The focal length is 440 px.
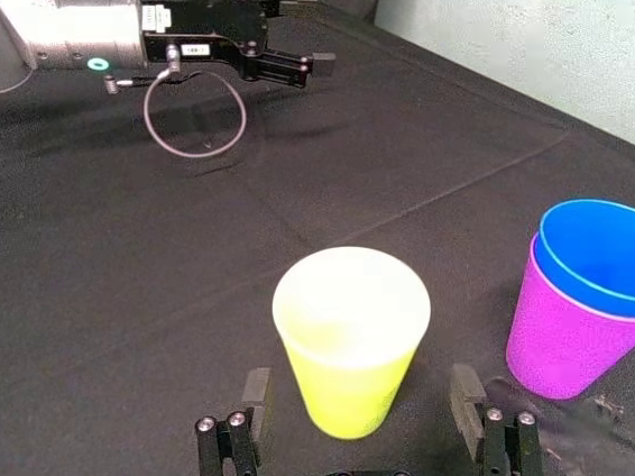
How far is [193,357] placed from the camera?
0.257 m

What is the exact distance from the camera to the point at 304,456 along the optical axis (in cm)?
21.3

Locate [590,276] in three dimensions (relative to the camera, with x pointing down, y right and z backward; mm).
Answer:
(21, 146, -229)

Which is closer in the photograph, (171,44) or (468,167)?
(171,44)

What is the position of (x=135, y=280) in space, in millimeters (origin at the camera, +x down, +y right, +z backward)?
(29, -123, -303)

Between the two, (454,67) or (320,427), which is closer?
(320,427)

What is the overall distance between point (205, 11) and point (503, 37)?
659 mm

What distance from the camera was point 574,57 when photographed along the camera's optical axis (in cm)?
70.5

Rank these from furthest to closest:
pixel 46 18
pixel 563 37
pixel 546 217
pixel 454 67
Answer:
pixel 563 37, pixel 454 67, pixel 46 18, pixel 546 217

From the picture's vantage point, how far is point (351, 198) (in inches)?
14.50

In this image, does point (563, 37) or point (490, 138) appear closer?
point (490, 138)

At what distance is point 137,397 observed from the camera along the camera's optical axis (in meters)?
0.238

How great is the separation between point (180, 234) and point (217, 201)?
46 millimetres

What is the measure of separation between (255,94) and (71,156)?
0.678ft

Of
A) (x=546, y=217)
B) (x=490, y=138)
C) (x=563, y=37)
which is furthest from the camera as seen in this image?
(x=563, y=37)

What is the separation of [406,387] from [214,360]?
0.110m

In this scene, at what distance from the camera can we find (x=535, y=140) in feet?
1.423

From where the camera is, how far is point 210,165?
40.7 cm

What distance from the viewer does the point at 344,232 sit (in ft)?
1.104

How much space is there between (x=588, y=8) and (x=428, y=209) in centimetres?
55.4

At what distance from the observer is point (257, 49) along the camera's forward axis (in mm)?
349

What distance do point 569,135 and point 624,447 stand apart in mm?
326

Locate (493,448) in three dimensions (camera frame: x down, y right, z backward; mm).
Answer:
(69, 58, -141)
